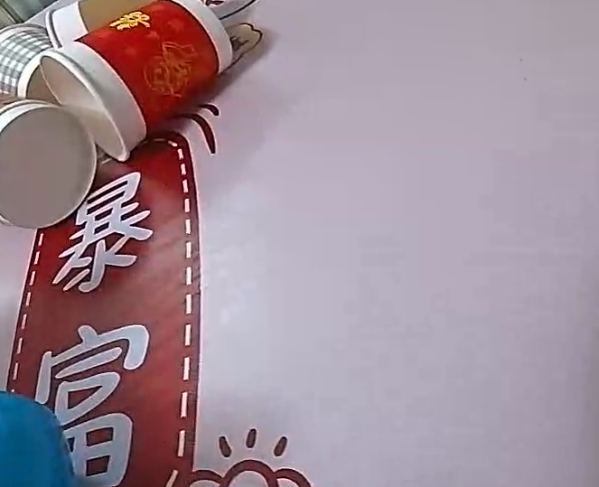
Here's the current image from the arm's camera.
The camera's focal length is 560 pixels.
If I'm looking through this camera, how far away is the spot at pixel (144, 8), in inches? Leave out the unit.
10.2
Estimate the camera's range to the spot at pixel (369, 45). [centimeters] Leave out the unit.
26.9
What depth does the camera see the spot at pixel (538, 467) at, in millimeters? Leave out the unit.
123
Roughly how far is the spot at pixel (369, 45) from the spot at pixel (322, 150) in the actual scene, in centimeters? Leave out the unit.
8.1
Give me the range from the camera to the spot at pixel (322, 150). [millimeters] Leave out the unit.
227
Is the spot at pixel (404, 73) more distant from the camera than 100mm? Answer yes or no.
Yes
